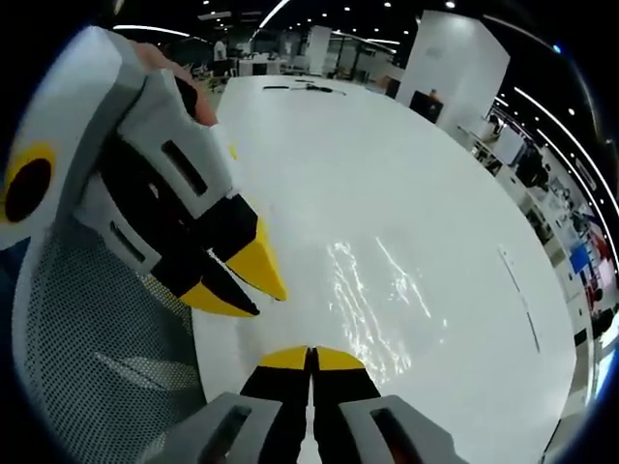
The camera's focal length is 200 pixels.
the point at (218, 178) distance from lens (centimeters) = 7.7
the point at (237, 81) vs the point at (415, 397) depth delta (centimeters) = 73.4
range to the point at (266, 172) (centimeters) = 32.4
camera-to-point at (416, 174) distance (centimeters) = 41.7
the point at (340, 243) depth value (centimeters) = 26.0
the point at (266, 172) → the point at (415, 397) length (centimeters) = 38.6
